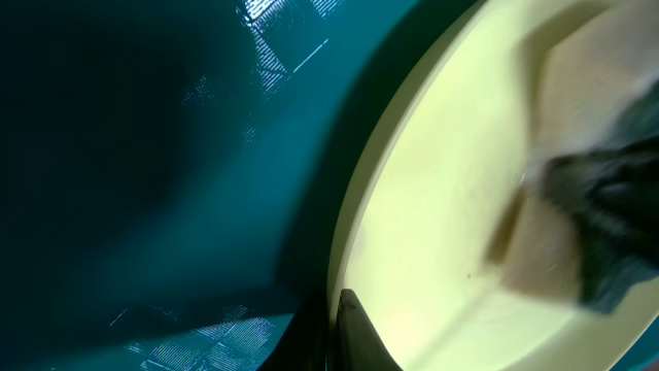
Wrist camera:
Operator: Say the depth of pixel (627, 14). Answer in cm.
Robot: ~9.7cm.
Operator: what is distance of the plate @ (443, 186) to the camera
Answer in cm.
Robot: ~10.0cm.
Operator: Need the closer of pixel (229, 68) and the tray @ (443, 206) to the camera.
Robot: Pixel (229, 68).
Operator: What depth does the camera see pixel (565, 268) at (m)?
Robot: ~0.109m.
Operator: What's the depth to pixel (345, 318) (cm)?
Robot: ~7.4cm.
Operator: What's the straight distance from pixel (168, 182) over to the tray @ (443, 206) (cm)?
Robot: ~7.6cm.
